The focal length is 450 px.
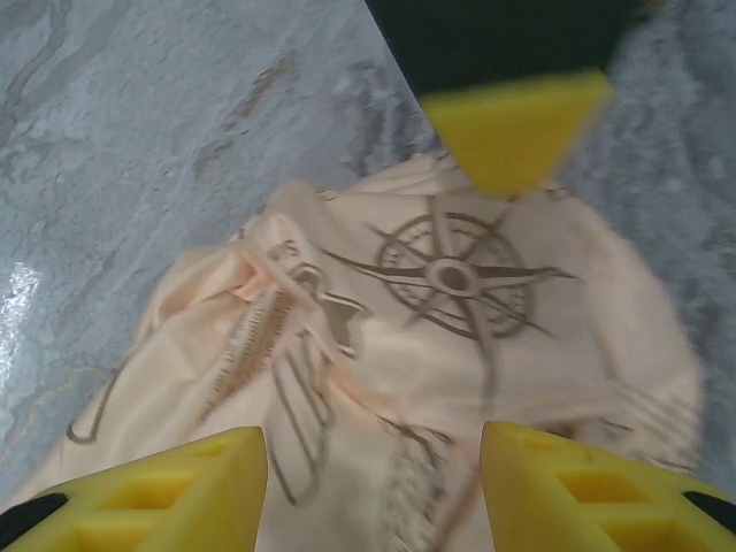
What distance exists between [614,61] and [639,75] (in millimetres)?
434

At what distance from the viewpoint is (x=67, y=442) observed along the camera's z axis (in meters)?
0.152

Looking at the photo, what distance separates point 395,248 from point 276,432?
0.299 feet

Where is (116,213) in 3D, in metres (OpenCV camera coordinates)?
(-0.128, -0.032, 0.226)

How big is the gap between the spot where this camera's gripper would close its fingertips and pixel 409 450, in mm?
66

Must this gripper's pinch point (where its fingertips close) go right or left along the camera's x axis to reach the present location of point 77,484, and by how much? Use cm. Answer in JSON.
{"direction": "left", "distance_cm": 4.6}

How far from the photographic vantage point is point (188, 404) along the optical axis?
159mm

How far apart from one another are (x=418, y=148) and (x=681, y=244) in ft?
0.722

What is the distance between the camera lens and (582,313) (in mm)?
209

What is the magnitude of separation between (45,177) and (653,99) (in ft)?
1.581

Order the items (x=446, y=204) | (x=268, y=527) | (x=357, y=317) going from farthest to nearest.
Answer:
(x=446, y=204) → (x=357, y=317) → (x=268, y=527)

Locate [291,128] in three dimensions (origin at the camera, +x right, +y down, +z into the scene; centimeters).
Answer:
(-4.9, -9.3, 28.0)

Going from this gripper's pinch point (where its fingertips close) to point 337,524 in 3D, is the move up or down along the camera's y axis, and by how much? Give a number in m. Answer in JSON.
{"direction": "down", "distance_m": 0.042}

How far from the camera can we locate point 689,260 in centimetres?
33.8

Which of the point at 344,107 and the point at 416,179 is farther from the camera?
the point at 344,107

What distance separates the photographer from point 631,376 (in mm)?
244

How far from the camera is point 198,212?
239 mm

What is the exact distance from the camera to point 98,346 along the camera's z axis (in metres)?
0.199

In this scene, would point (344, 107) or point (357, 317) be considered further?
point (344, 107)

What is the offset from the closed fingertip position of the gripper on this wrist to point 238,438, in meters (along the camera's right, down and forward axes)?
(-0.025, -0.005, -0.010)

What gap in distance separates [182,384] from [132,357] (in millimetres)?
22

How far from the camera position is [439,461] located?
155mm

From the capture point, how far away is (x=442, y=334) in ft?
0.558

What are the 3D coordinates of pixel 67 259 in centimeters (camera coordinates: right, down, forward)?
(-14.3, -0.8, 21.0)

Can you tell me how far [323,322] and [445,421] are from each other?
0.184ft

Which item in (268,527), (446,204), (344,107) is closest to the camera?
(268,527)
